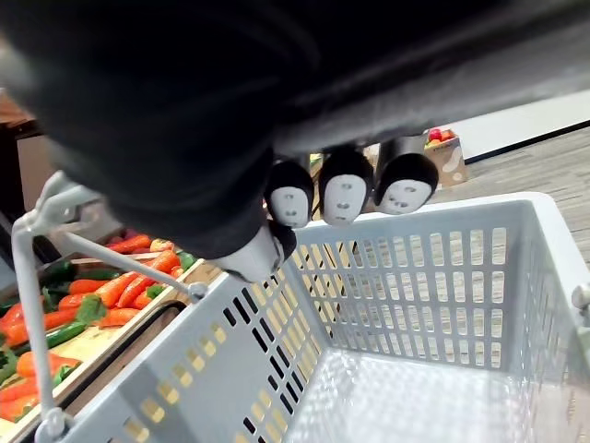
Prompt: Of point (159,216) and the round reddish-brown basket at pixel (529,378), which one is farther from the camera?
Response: Not in frame.

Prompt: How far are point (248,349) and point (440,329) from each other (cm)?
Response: 20.1

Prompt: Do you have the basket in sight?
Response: Yes.

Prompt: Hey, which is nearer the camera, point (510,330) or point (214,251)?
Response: point (214,251)

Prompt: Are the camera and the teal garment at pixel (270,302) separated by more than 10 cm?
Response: Not visible.

